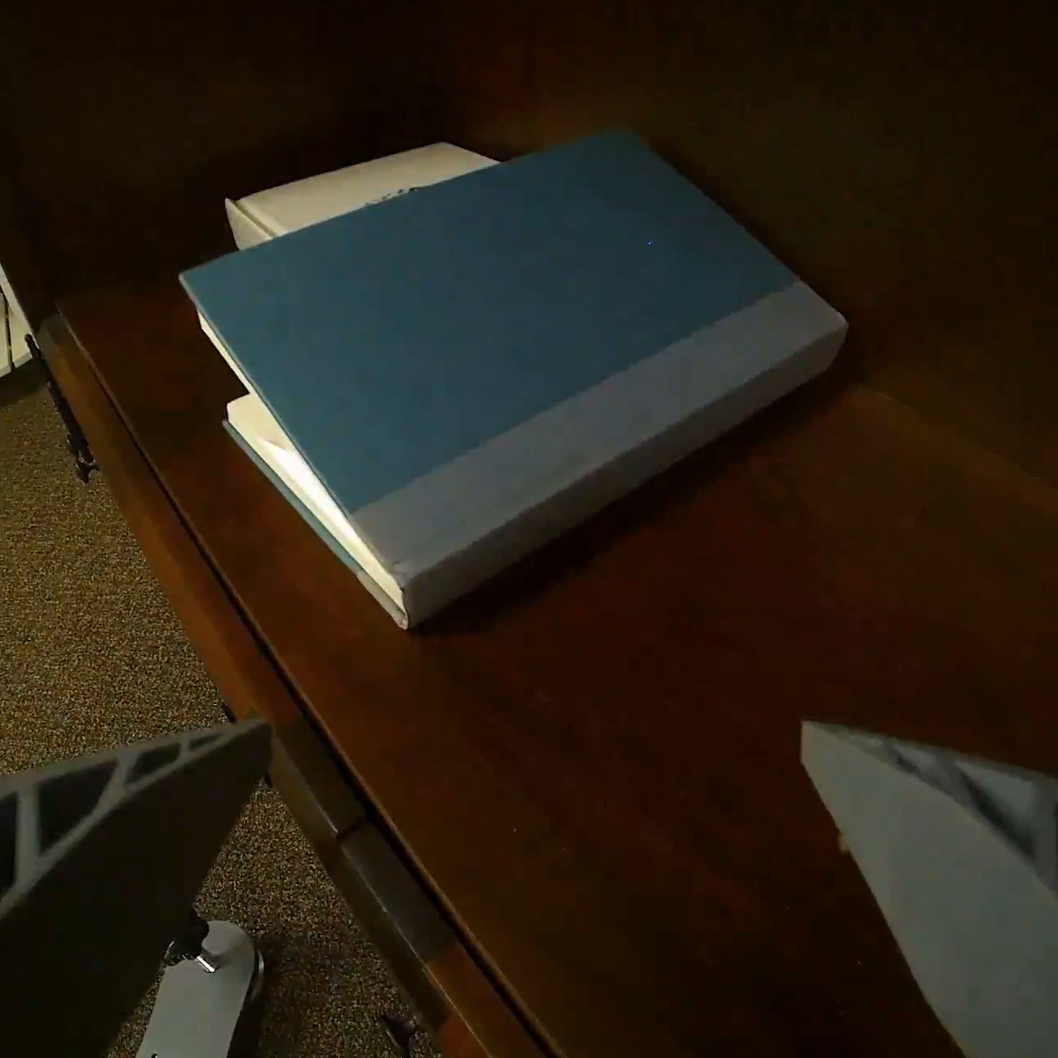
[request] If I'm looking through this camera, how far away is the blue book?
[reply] Roughly 12.0 inches
